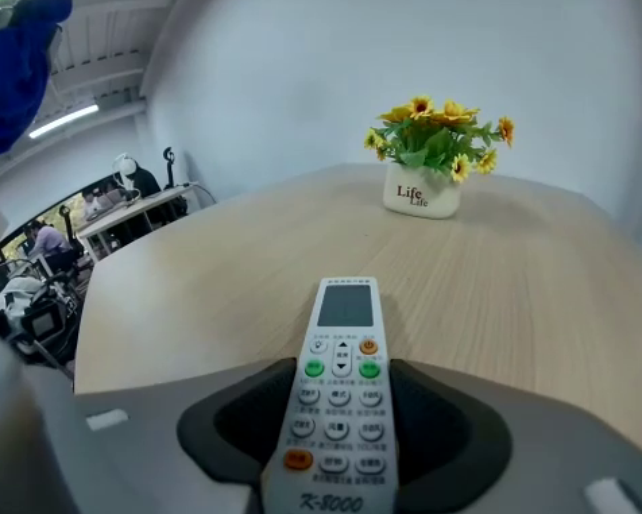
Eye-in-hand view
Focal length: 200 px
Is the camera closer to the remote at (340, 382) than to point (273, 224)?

yep

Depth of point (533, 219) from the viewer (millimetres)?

It's 223 mm away.

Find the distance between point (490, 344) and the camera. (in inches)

About 3.6 in from the camera.

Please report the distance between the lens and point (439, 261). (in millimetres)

About 172 mm.

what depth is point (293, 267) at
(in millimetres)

About 197 mm.

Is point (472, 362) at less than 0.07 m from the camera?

nope

